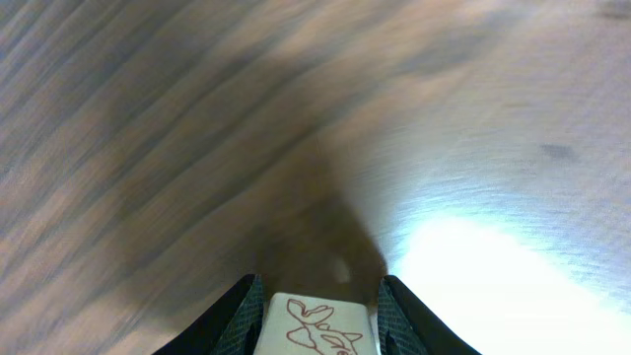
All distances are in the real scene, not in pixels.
Input: If I drew a straight line from the spot at pixel 608,159 to the spot at pixel 571,37, how long would it be?
Output: Approx. 3.5 cm
Input: depth from camera for the spot at pixel 571,37
Output: Approx. 8.5 cm
Input: Looking at this photo, what's the depth of the spot at pixel 74,115?
Output: Approx. 9.3 cm
Input: How far off is the spot at pixel 74,115 from the spot at pixel 92,199?
Output: Approx. 2.5 cm
